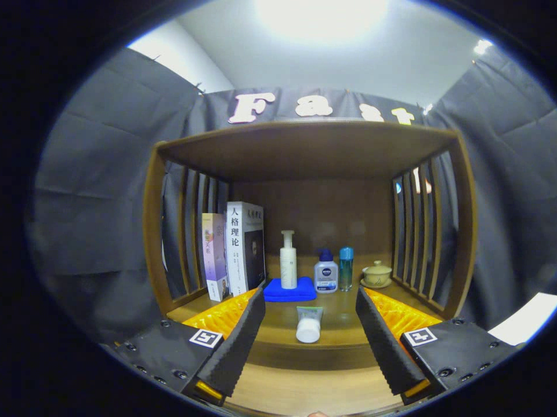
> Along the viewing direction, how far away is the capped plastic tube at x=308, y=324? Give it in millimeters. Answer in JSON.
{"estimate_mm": 242}
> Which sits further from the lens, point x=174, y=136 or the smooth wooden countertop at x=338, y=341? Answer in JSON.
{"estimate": "point x=174, y=136"}
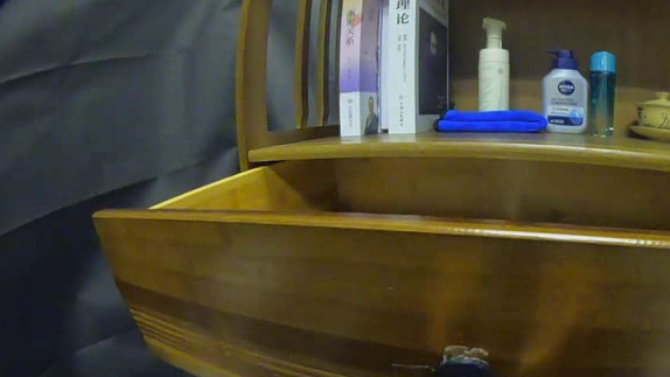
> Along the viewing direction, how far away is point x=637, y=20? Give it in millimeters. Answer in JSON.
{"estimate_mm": 425}
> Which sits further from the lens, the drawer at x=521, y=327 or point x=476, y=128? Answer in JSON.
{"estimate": "point x=476, y=128"}
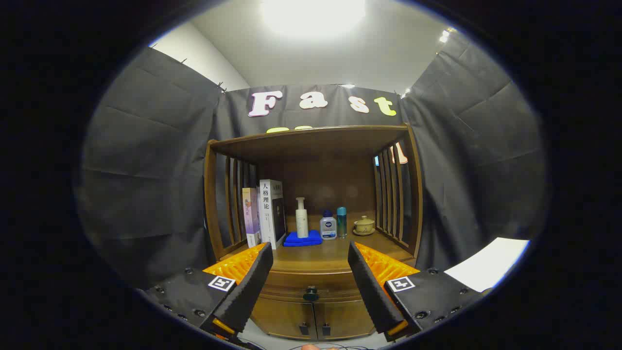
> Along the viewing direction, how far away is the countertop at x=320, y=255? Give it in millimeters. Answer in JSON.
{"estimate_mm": 425}
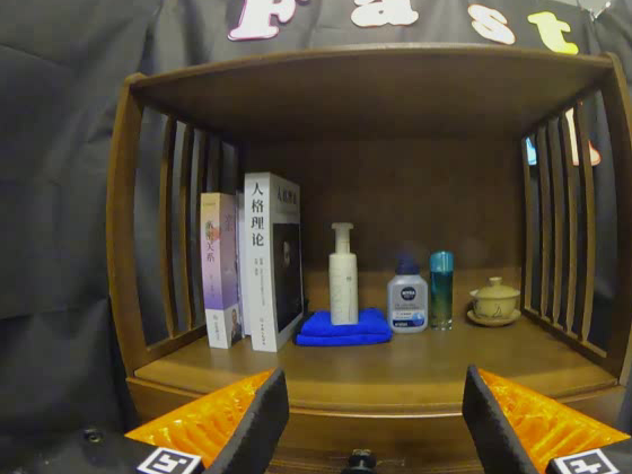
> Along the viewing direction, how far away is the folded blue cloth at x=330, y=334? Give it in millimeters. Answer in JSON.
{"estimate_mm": 498}
